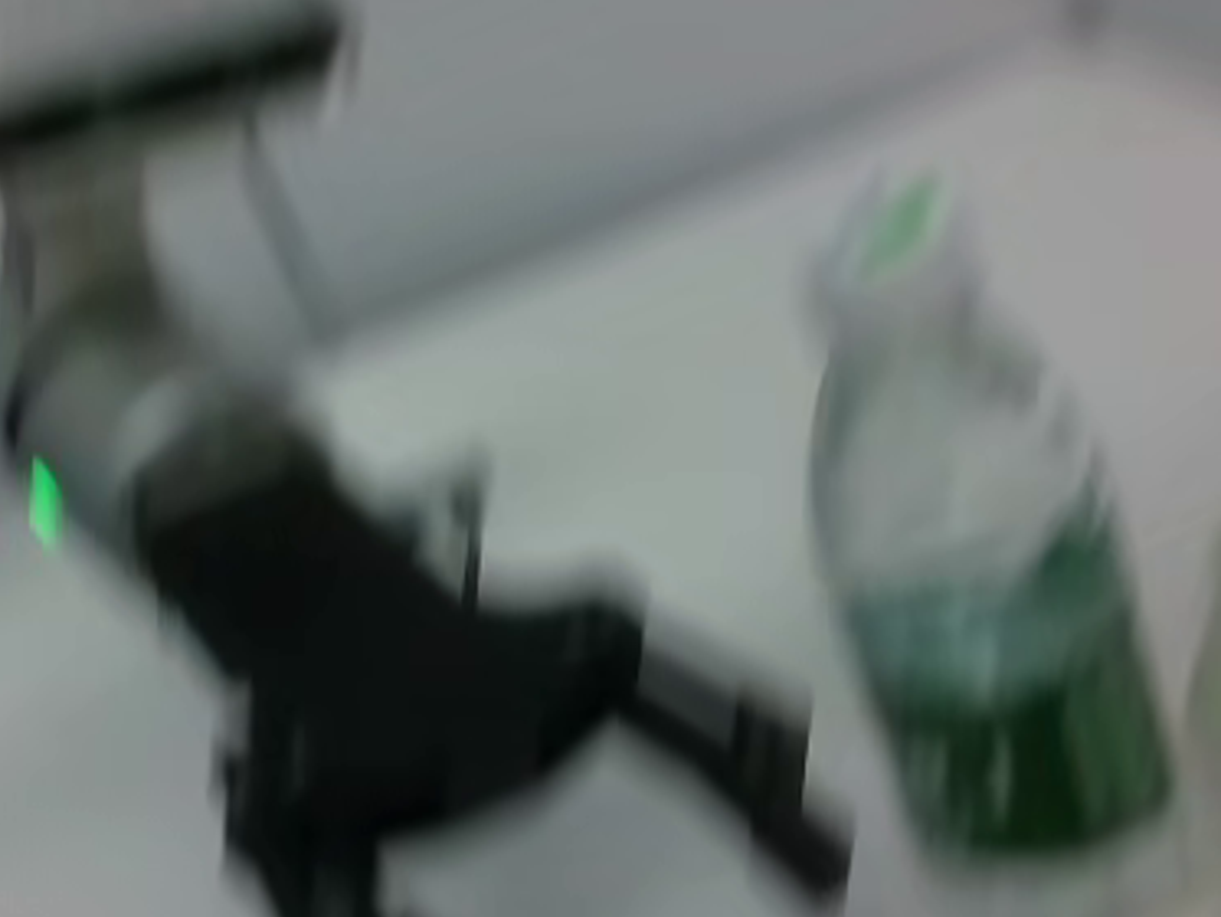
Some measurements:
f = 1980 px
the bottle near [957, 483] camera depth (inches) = 14.9
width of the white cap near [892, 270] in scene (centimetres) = 3.0
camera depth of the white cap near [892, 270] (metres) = 0.361
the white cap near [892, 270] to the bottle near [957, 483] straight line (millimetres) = 45
